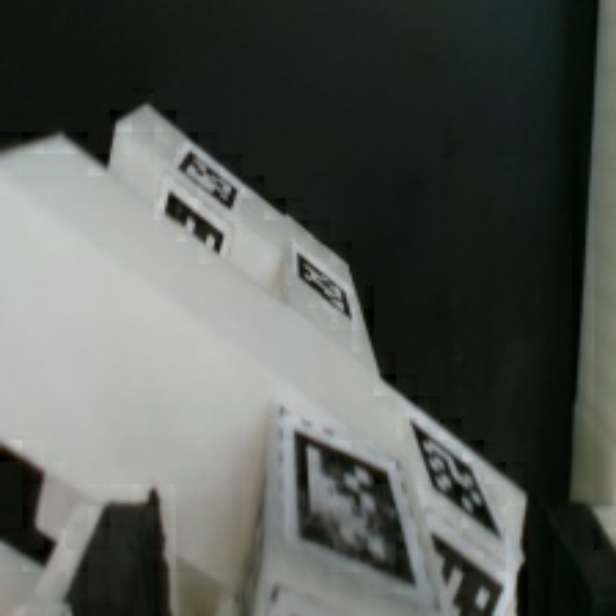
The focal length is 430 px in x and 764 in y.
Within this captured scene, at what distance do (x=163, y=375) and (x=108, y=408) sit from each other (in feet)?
0.039

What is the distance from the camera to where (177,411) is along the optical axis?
9.1 cm

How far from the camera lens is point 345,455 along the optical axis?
0.089 m

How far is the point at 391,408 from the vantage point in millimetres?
117

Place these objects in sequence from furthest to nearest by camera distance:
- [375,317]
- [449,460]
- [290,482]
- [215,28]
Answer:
[375,317] > [215,28] > [449,460] > [290,482]

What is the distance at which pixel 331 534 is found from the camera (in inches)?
2.85

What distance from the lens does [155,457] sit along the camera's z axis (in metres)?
0.092

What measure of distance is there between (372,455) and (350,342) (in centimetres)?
4.4

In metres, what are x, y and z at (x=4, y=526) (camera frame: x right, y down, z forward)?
(-0.144, 0.059, 0.202)

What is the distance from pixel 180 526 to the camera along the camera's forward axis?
9.5 centimetres

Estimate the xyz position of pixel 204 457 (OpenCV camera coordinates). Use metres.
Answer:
(-0.023, 0.019, 0.092)

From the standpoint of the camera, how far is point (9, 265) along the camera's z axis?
84mm

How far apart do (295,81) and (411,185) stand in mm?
55

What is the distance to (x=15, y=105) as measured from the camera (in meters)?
0.172

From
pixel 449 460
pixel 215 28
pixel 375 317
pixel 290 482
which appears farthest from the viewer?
pixel 375 317

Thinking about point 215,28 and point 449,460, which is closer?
point 449,460

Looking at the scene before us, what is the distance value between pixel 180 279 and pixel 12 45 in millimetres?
126

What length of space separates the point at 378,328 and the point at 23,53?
0.516 feet

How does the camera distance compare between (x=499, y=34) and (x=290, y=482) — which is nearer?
(x=290, y=482)

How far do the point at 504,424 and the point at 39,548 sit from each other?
0.222 metres

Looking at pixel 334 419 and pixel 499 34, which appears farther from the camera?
pixel 499 34

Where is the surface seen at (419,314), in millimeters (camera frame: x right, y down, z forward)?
(48, 3, 196)

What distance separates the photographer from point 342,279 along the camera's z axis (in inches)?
6.88
